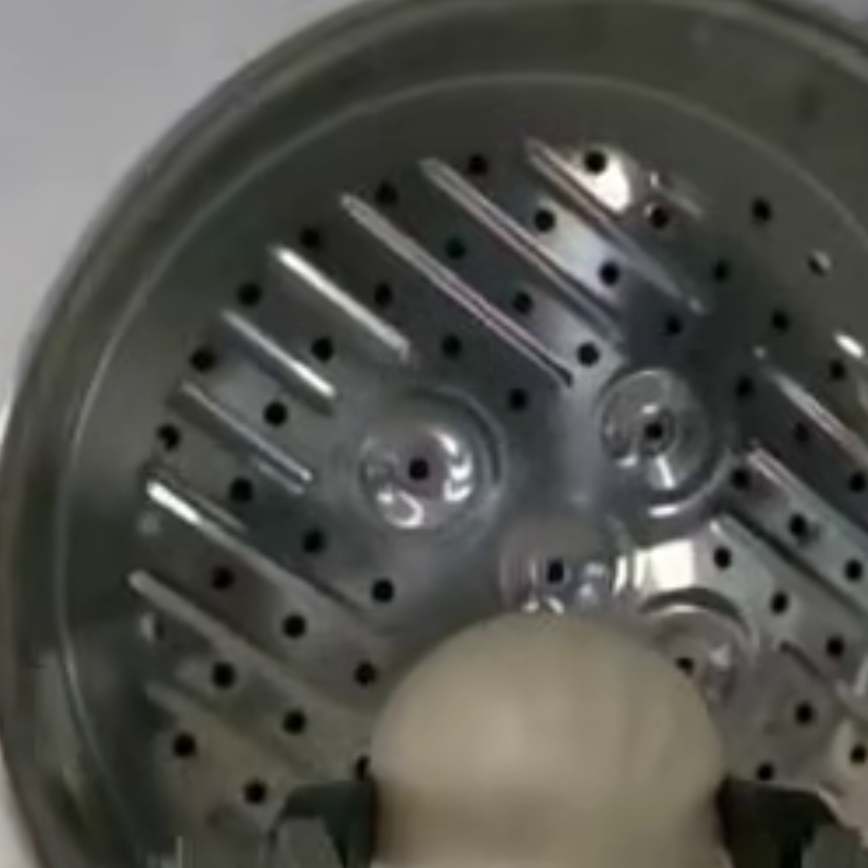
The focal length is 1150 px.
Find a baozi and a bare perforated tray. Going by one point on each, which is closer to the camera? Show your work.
Baozi: pixel (544, 761), depth ~ 22.2 cm
Bare perforated tray: pixel (418, 341), depth ~ 32.3 cm
Depths: 22.2 < 32.3
Closer: baozi
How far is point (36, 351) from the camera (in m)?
0.249
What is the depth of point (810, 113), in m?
0.311
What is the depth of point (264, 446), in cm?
31.6
